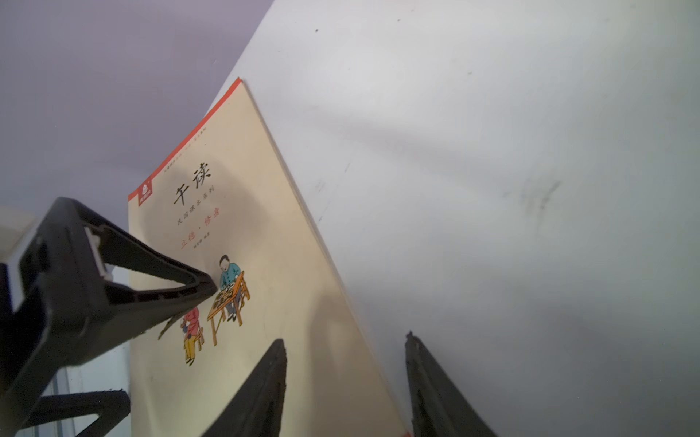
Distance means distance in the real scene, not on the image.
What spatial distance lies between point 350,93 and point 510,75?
0.083m

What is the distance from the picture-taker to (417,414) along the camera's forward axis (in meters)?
0.084

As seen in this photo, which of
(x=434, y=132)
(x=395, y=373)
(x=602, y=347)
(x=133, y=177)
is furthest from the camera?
(x=133, y=177)

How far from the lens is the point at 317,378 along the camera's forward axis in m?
0.110

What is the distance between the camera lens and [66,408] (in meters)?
0.140

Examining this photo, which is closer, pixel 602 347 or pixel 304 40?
pixel 602 347

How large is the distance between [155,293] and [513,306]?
0.156 metres

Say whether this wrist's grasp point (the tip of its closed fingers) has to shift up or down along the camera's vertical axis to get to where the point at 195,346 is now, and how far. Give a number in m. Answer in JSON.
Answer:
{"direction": "down", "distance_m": 0.025}

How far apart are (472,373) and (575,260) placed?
5.0 centimetres

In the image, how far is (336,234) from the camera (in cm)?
12.8

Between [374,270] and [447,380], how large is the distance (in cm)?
5.0

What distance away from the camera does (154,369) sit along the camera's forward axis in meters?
0.160

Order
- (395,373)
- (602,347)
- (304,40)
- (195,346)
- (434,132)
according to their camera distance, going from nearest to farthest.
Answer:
(602,347)
(395,373)
(434,132)
(195,346)
(304,40)

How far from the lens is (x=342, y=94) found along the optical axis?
155 mm

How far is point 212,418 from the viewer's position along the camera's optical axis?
129 millimetres

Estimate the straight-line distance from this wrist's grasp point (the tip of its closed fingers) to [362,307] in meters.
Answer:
0.021

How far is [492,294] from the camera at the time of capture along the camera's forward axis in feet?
0.298

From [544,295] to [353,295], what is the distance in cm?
7.2

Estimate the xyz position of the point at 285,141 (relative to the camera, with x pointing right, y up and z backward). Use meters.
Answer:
(-0.039, 0.046, -0.168)

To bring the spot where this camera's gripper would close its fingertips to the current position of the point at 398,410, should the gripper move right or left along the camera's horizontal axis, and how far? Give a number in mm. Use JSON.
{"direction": "right", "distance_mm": 21}

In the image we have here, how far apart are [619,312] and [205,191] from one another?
229 mm

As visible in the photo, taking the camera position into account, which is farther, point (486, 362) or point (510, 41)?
point (510, 41)

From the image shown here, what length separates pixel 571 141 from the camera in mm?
93

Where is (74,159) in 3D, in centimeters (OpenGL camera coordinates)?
(-24.6, 4.6, -22.5)

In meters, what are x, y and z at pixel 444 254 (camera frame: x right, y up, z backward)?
(0.042, -0.016, -0.102)

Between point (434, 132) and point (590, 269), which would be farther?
point (434, 132)

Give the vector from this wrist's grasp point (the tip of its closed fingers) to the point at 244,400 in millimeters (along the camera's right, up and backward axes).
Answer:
(-27, 3, 29)
